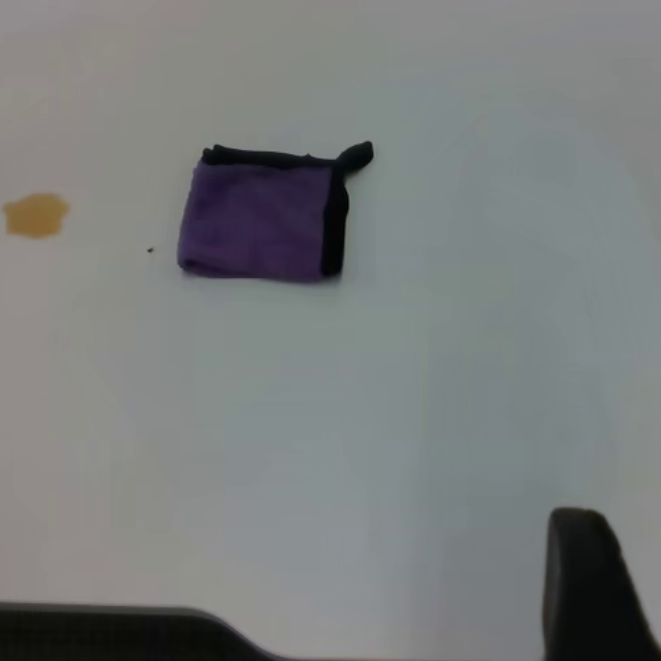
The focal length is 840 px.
### Planning a pinch grasp on the stain at (37, 215): how wide is it? Reply in plain English.
I'd say 1.7 inches.

### Let me know the depth of the stain at (37, 215). Reply in plain English.
It's roughly 23.5 inches from the lens.

### Distance from the stain at (37, 215) to the rag at (263, 215)? Reply in plain English.
Straight line: 6.4 inches.

